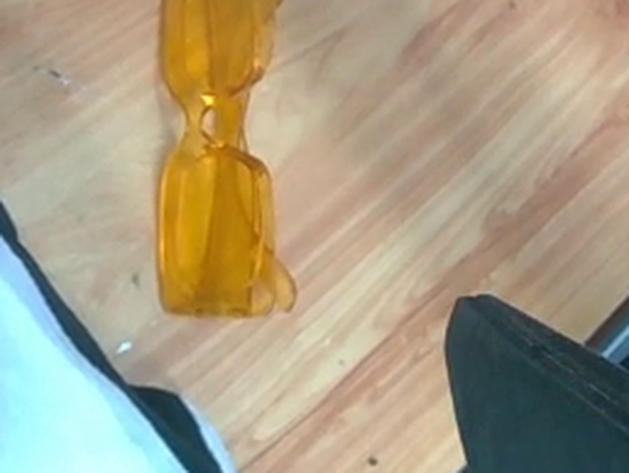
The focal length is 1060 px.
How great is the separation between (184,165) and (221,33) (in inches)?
2.06

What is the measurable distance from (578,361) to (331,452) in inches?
13.12

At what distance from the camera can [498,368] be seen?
133 mm

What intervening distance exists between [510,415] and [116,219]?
28.3 centimetres

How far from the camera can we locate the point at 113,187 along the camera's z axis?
39.3 cm

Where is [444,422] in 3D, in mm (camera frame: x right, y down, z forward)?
(54, 80, 478)

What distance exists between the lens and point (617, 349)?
540 mm

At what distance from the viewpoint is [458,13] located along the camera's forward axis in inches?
19.56

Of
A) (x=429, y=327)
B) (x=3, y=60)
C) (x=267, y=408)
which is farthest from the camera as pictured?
(x=429, y=327)

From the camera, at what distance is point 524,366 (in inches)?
4.91

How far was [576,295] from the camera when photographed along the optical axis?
0.528m

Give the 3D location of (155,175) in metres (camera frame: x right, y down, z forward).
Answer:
(-0.062, -0.024, 0.404)

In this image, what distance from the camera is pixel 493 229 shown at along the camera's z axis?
501mm

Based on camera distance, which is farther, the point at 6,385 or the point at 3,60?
the point at 3,60

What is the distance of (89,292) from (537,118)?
242 mm

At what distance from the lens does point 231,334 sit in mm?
420

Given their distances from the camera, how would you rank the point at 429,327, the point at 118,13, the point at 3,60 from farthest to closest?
the point at 429,327
the point at 118,13
the point at 3,60

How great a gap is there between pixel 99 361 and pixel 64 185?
112mm

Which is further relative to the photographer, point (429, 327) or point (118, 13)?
point (429, 327)

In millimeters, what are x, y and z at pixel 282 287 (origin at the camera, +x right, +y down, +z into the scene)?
(-13, 19, 397)

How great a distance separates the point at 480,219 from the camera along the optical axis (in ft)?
1.628

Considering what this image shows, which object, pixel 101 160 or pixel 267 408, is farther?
pixel 267 408

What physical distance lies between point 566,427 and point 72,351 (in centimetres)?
17.1
